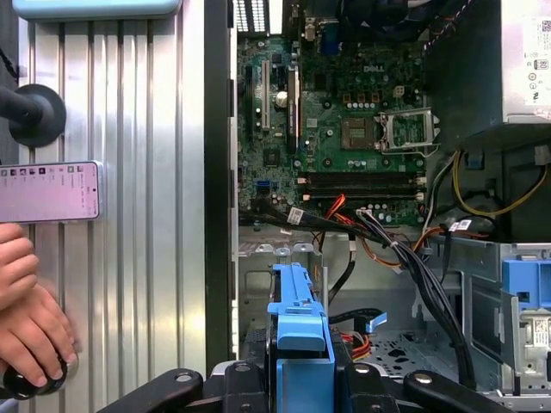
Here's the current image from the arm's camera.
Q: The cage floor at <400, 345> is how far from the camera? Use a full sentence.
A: The distance between the camera and the cage floor at <400, 345> comes out to 16.6 inches.
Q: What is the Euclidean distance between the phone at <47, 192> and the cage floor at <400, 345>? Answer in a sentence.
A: Measured in 3D, the distance from the phone at <47, 192> to the cage floor at <400, 345> is 19.5 inches.
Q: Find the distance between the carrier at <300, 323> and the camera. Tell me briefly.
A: The scene depth at the carrier at <300, 323> is 4.8 inches.
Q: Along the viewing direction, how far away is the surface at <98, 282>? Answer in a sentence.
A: The surface at <98, 282> lies at roughly 17.8 inches from the camera.
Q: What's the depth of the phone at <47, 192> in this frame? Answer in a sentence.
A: The phone at <47, 192> has a depth from the camera of 17.5 inches.
